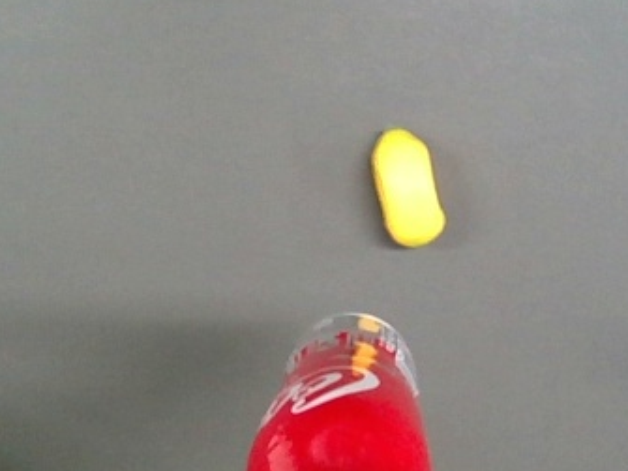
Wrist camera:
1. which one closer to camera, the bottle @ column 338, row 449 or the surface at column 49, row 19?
Looks like the bottle @ column 338, row 449.
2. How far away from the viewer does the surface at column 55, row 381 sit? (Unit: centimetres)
Roughly 59.4 cm.
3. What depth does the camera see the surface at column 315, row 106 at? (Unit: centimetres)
Estimated at 54.7 cm.
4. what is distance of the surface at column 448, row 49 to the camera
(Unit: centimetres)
The camera is 53.8 cm from the surface at column 448, row 49.
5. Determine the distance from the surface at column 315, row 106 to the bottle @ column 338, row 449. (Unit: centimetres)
It's about 40.2 cm.
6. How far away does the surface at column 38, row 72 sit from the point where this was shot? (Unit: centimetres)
Depth: 54.5 cm.
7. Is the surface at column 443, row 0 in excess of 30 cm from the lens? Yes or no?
Yes.
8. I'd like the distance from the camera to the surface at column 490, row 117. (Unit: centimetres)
It's 54.7 cm away.
